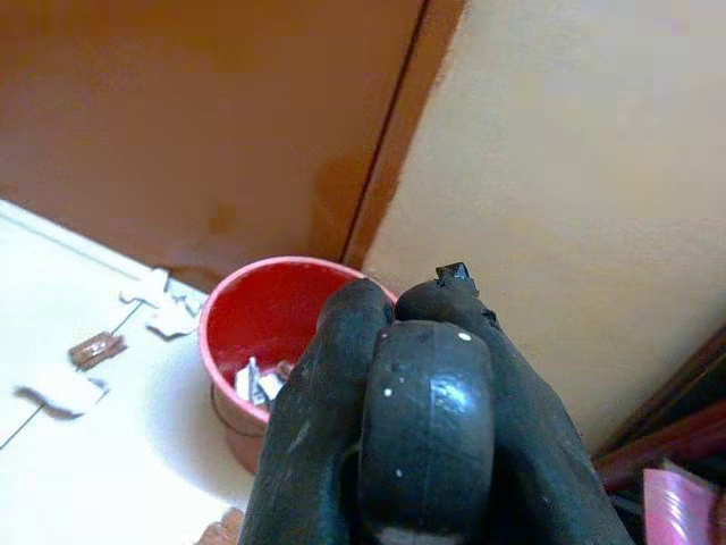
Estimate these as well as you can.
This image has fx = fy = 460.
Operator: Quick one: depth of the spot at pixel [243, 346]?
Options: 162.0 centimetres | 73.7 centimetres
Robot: 73.7 centimetres
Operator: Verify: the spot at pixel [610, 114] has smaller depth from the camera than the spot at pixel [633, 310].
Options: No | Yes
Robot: Yes
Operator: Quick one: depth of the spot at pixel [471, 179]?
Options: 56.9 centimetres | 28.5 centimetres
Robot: 56.9 centimetres
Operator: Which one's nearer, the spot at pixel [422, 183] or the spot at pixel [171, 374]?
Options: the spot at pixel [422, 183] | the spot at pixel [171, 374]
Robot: the spot at pixel [422, 183]
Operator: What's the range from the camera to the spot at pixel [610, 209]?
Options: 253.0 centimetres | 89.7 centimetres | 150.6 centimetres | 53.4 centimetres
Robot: 53.4 centimetres
